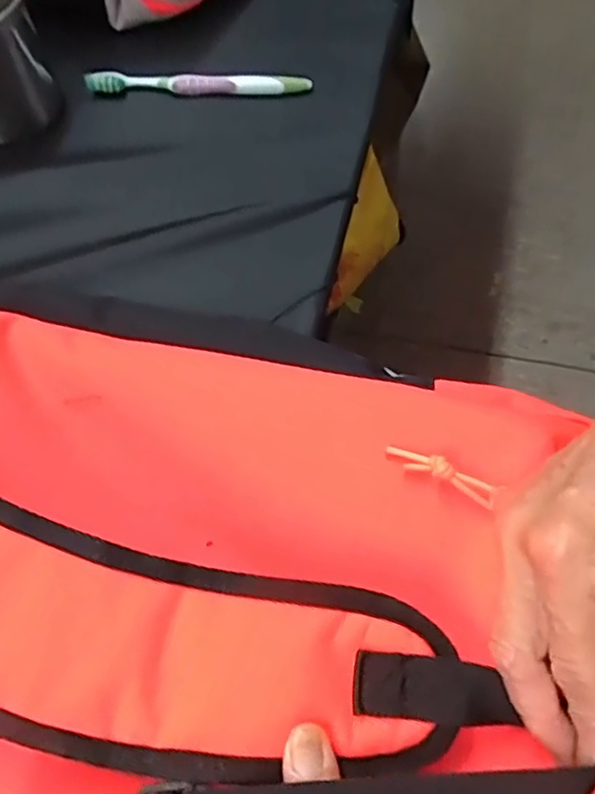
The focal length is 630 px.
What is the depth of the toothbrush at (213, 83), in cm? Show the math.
Opposite edges: (84, 83), (312, 83)
Physical span across the view ≈ 19.2 cm
Span in pixels = 312 - 84 = 228 px
Distance from the camera = focal length × physical span / span in pixels = 630 × 19.2 / 228 = 53.1 cm
